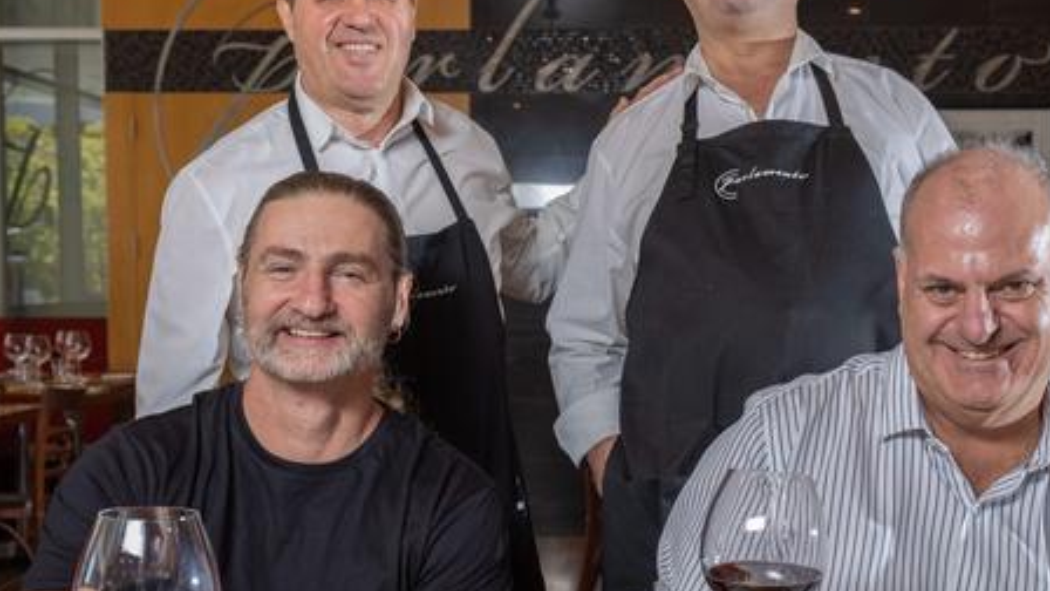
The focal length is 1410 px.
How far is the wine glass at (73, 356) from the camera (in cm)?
638.7
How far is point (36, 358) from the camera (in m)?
6.39
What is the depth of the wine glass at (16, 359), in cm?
637.5
